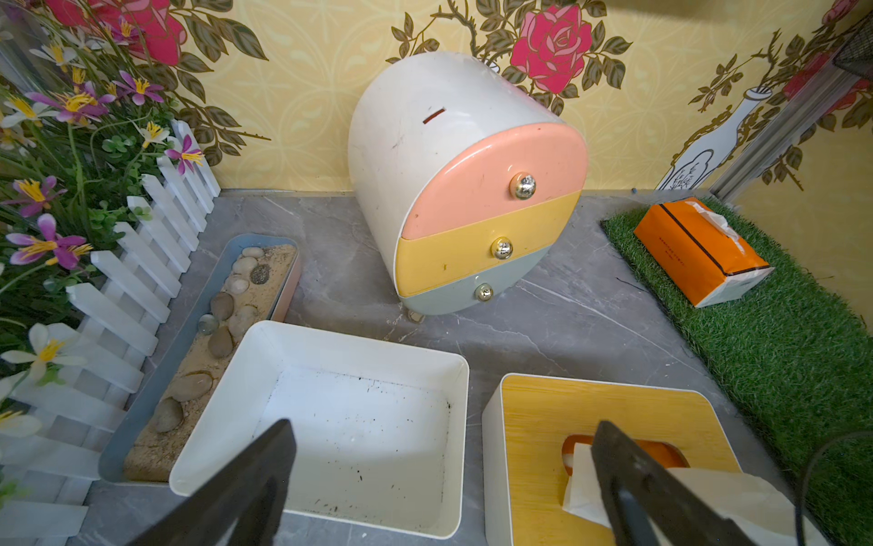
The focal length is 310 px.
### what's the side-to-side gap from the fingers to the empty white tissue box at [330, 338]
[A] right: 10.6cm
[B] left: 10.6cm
B

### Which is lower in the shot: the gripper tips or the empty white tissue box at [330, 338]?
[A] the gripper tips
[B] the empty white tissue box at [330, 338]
A

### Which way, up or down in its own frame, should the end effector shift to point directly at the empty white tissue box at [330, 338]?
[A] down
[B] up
A

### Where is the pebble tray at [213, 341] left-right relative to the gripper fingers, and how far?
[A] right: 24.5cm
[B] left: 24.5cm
B

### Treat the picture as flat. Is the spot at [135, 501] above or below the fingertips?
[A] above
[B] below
B

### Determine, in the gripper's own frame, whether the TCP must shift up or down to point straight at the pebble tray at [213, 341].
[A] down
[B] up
A

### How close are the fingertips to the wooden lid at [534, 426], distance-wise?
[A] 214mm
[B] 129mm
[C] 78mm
A

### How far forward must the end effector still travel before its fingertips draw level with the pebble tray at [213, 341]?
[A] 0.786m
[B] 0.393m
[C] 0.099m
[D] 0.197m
D

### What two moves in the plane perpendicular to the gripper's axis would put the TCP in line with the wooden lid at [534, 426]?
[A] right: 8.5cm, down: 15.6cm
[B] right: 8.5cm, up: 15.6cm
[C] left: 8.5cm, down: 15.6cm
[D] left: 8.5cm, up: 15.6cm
A

